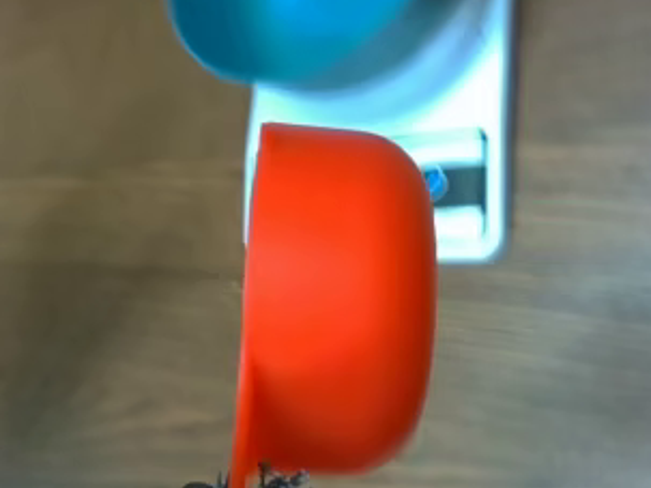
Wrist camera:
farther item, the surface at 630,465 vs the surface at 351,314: surface at 630,465
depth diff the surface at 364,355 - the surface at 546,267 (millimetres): -254
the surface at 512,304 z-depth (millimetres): 349
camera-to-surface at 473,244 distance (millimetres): 350
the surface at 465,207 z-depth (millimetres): 353
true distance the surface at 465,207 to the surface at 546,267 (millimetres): 48
